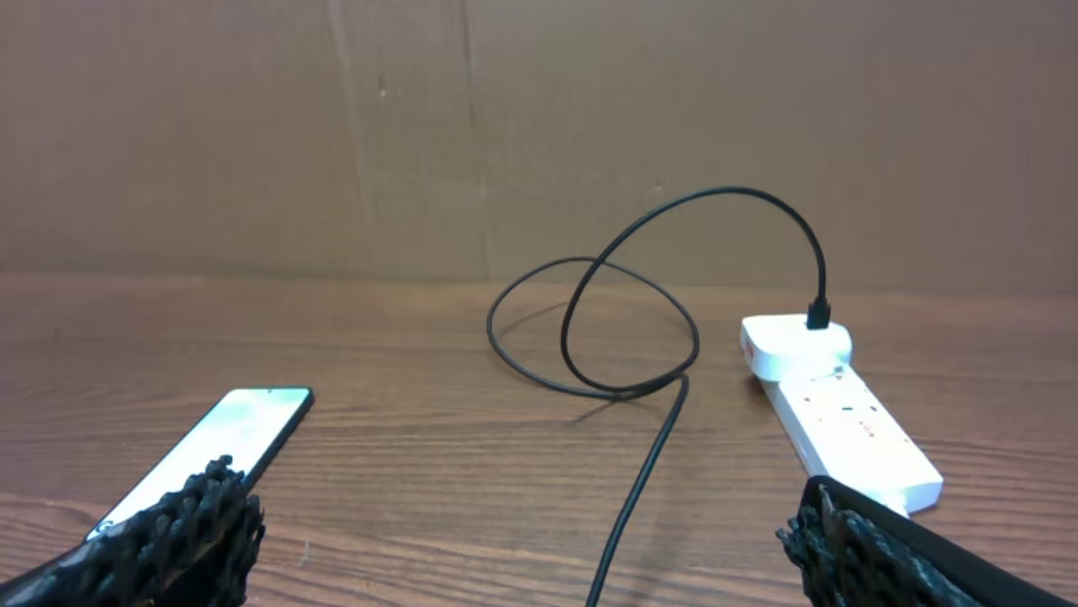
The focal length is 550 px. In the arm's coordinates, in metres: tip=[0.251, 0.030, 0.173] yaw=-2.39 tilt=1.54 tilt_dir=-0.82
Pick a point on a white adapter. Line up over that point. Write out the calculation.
White adapter: at (854, 447)
Where the gripper would land: below the picture
Offset right in the picture ≈ 0.189 m
Offset up in the picture ≈ 0.190 m
Picture right, in the arm's axes = (cos(yaw), sin(yaw)) = (cos(-2.39), sin(-2.39)) = (-0.731, -0.683)
Picture up, in the arm's axes = (-sin(yaw), cos(yaw)) = (0.683, -0.731)
Move = offset right * picture right + offset up * picture up = 0.189 * (-0.731, -0.683) + 0.190 * (0.683, -0.731) = (-0.008, -0.268) m
Goal = tip + move = (0.251, 0.030) + (-0.008, -0.268) = (0.243, -0.238) m
Length of the move = sqrt((-0.008)^2 + (-0.268)^2) = 0.268 m
Lined up before the move (within 0.02 m)? 0.268 >= 0.02, so no
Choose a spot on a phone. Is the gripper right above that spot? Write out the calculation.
Phone: at (245, 429)
Where the gripper would land: below the picture
Offset right in the picture ≈ -0.225 m
Offset up in the picture ≈ 0.251 m
Picture right, in the arm's axes = (cos(yaw), sin(yaw)) = (cos(-2.39), sin(-2.39)) = (-0.731, -0.683)
Picture up, in the arm's axes = (-sin(yaw), cos(yaw)) = (0.683, -0.731)
Move = offset right * picture right + offset up * picture up = -0.225 * (-0.731, -0.683) + 0.251 * (0.683, -0.731) = (0.336, -0.030) m
Goal = tip + move = (0.251, 0.030) + (0.336, -0.030) = (0.587, 0.000) m
Length of the move = sqrt(0.336^2 + (-0.030)^2) = 0.337 m
Lined up (within 0.02 m)? 0.337 >= 0.02, so no
